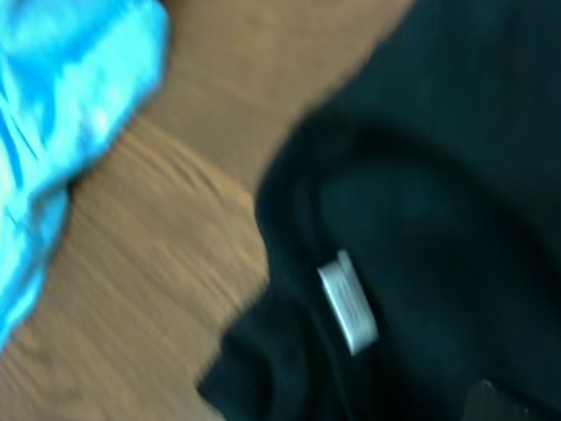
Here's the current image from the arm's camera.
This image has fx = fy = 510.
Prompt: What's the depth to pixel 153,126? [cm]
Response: about 31.8 cm

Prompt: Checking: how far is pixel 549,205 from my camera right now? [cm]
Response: about 22.4 cm

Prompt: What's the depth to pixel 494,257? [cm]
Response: about 22.7 cm

